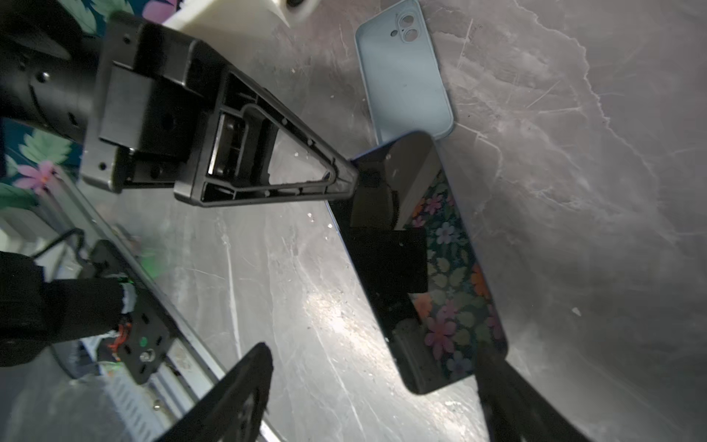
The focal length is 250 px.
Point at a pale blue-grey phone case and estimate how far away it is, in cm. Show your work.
Position in the image: (408, 102)
Edges: (364, 83), (437, 65)
Apparent size = √((437 - 364)² + (83 - 65)²) = 75 px
Real size ≈ 7.7 cm
Depth = focal length × real size / apparent size = 250 × 7.7 / 75 = 25.7 cm
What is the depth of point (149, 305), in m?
0.30
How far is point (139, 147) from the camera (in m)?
0.10
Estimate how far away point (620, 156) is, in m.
0.19
